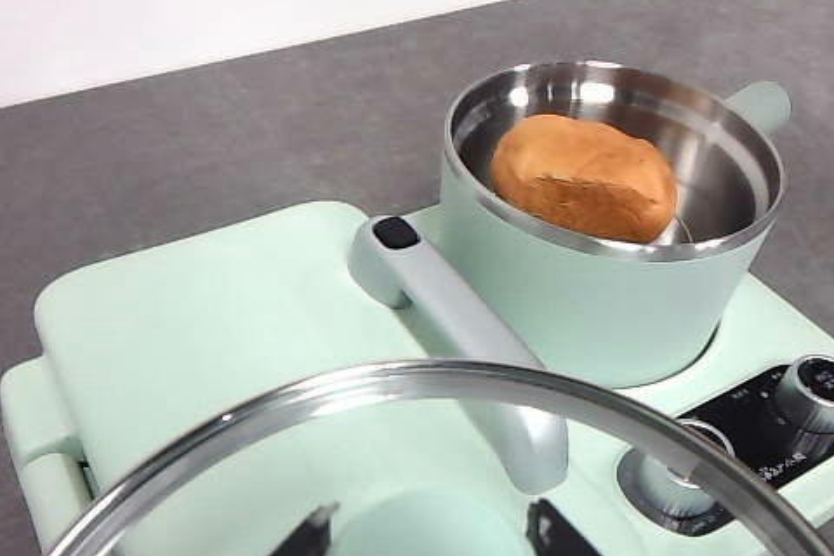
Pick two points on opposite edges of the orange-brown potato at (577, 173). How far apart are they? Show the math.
Actual size ≈ 9.0 cm
Edges: (495, 149), (677, 204)
Size in pixels = √((677 - 495)² + (204 - 149)²) = 190 px
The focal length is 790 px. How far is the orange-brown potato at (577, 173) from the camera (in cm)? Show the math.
Depth = focal length × actual size / size in pixels = 790 × 9.0 / 190 = 37.4 cm
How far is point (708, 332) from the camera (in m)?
0.383
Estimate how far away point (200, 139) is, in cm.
59.5
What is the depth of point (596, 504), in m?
0.294
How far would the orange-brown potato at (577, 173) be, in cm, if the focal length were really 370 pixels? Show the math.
Depth = focal length × actual size / size in pixels = 370 × 9.0 / 190 = 17.5 cm
